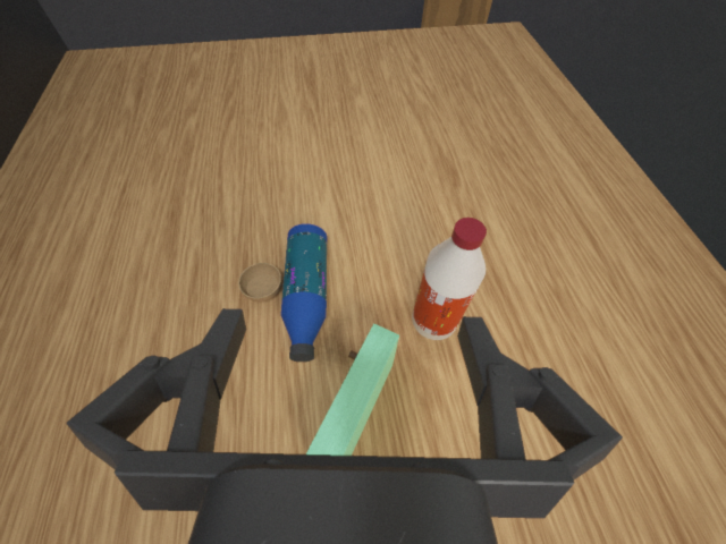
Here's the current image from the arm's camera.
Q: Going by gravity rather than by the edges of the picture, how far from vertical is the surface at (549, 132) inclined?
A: 90 deg
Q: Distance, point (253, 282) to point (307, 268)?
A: 10 centimeters
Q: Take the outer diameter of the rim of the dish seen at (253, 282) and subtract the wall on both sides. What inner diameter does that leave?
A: 6 centimeters
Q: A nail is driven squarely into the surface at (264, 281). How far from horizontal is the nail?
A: 90 deg
